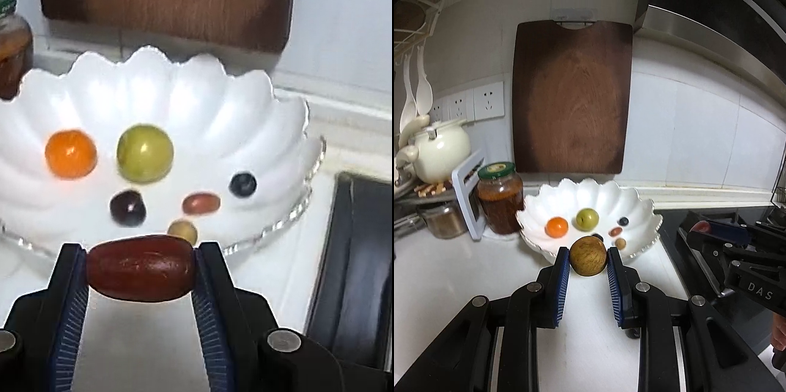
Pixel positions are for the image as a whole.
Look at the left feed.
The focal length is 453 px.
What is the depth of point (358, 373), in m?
0.070
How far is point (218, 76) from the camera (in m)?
0.443
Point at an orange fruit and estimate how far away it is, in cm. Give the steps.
Pixel: (71, 152)
Edge pixels: (44, 158), (97, 151)
Apparent size = √((97 − 44)² + (158 − 151)²) = 53 px
Physical size ≈ 4.6 cm
Depth = focal length × physical size ÷ apparent size = 453 × 4.6 ÷ 53 = 39.3 cm
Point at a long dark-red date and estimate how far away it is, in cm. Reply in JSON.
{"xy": [142, 269], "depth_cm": 11.4}
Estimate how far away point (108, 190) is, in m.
0.379
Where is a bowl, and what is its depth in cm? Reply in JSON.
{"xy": [273, 114], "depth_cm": 39.4}
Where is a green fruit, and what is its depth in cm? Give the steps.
Pixel: (144, 152)
Edge pixels: (145, 125), (145, 185)
Apparent size = 185 − 125 = 60 px
Physical size ≈ 5.0 cm
Depth = focal length × physical size ÷ apparent size = 453 × 5.0 ÷ 60 = 37.8 cm
